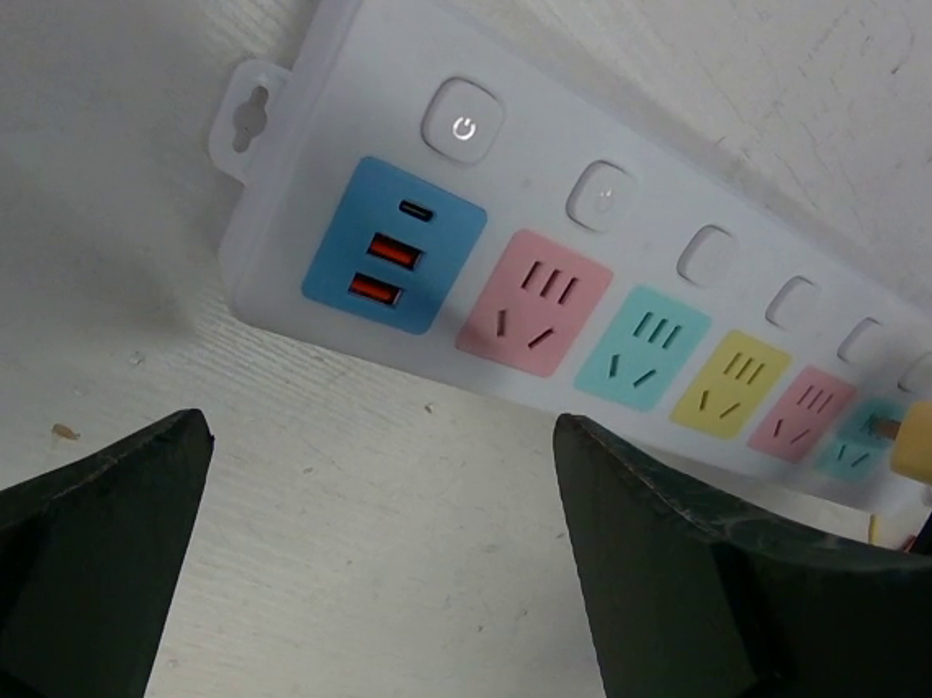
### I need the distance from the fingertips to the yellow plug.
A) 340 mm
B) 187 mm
B

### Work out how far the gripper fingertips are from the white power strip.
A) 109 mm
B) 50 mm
B

